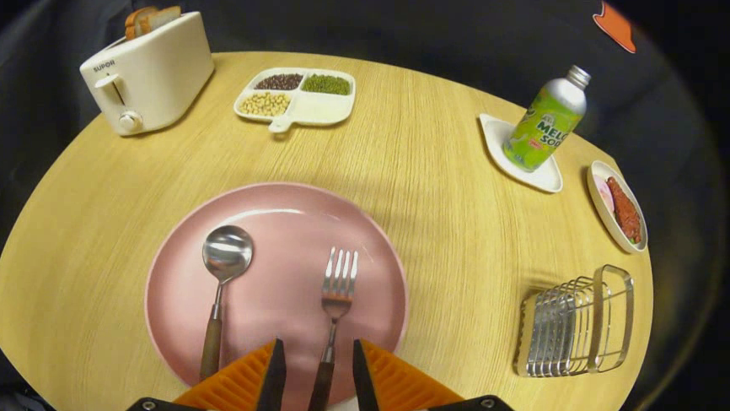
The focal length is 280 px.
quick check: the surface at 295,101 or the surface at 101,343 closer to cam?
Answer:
The surface at 101,343 sits closer.
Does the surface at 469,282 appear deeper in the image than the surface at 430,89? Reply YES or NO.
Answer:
NO
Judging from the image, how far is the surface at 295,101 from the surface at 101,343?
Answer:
Roughly 41.2 cm in a straight line.
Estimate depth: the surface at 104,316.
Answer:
15.5 cm from the camera.
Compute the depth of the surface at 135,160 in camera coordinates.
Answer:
Roughly 26.6 cm.
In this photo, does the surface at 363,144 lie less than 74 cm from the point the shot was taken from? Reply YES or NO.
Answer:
YES
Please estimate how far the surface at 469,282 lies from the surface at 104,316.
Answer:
Estimated: 36.8 cm.
